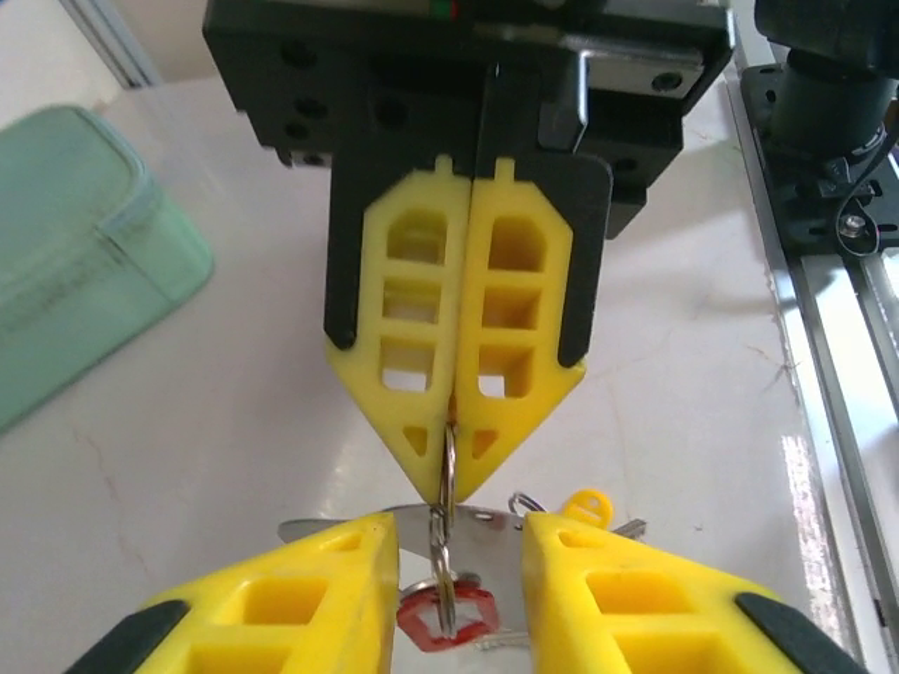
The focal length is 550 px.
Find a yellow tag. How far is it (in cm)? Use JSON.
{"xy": [587, 506], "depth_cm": 26.8}
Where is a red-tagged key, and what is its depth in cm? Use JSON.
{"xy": [475, 607], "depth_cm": 11.6}
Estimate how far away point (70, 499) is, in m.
0.343
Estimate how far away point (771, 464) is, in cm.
26.3
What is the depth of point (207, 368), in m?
0.383
